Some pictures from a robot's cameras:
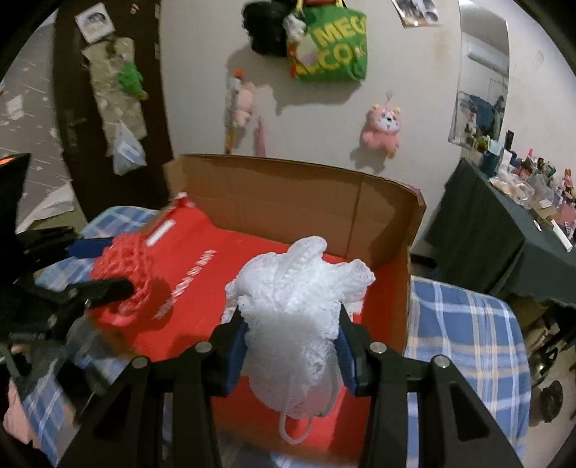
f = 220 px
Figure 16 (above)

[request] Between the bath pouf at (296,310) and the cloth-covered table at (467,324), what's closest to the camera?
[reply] The bath pouf
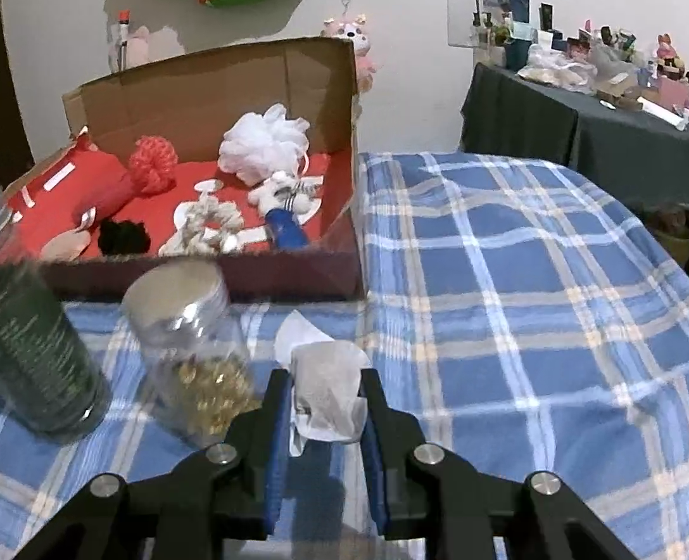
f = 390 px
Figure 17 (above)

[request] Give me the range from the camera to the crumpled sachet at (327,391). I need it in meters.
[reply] About 0.115 m
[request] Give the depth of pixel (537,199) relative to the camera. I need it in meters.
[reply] About 0.339 m
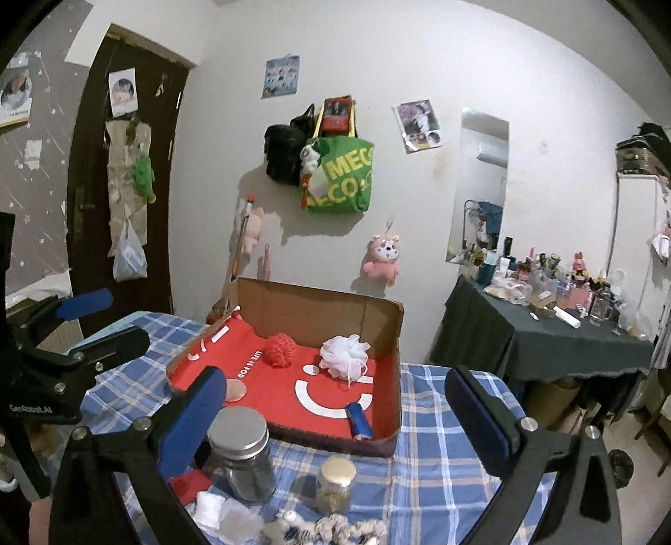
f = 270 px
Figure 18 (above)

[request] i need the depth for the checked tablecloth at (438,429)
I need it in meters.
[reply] About 0.354 m
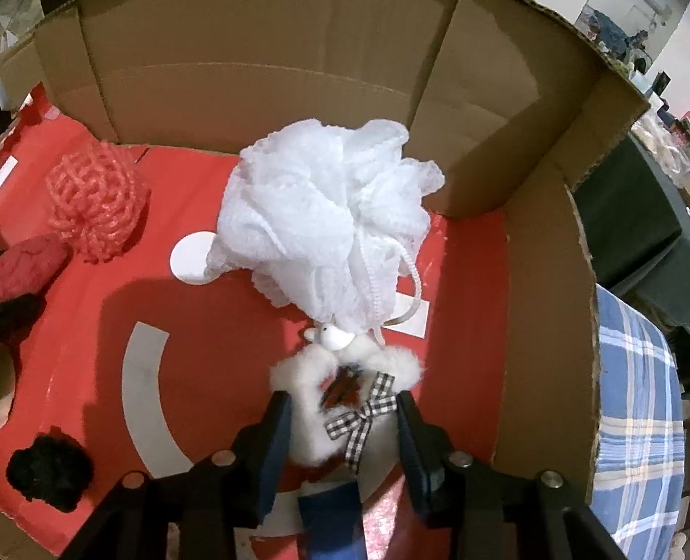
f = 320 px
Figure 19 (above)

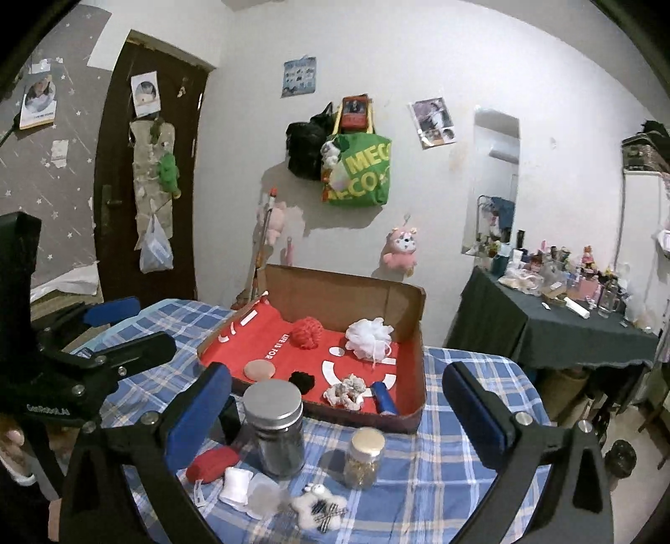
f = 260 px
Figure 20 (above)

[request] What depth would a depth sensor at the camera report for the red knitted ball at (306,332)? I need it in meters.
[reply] About 0.486 m
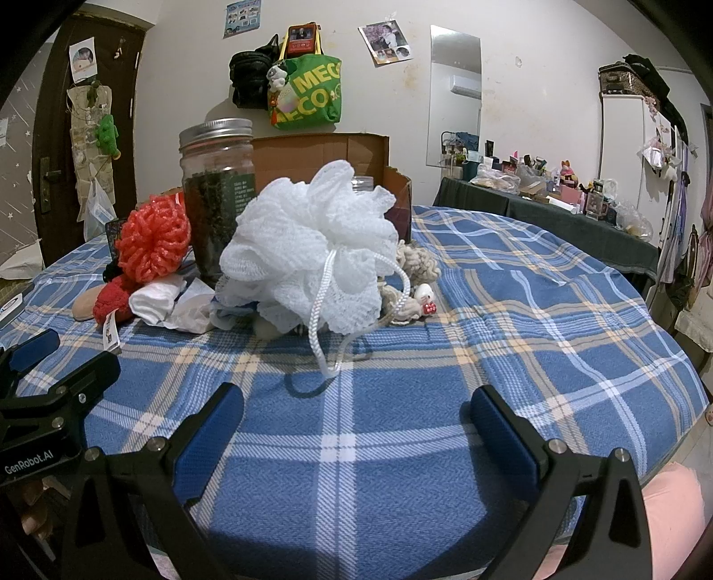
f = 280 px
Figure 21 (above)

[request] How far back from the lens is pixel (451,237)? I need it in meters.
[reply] About 0.330 m
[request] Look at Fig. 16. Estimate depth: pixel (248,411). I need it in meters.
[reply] About 0.163 m
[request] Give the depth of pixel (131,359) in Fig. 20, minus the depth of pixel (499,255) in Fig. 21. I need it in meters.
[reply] -0.195 m
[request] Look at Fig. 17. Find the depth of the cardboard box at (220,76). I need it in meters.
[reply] About 0.384 m
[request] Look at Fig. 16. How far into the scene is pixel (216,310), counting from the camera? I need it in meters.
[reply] About 0.257 m
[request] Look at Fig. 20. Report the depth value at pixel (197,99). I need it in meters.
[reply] About 1.213 m
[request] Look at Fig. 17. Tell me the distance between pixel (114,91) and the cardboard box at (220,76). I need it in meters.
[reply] About 0.146 m
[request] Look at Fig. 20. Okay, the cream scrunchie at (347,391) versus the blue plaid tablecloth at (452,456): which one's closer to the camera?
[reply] The blue plaid tablecloth
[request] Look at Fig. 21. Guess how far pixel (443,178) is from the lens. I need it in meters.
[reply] About 1.272 m
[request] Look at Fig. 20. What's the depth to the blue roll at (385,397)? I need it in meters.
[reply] About 0.375 m
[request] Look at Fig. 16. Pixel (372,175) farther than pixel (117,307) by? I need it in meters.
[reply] About 0.106 m
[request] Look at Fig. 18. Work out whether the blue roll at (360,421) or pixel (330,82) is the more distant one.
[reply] Pixel (330,82)
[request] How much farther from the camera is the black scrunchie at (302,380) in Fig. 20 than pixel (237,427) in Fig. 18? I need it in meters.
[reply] 0.184 m
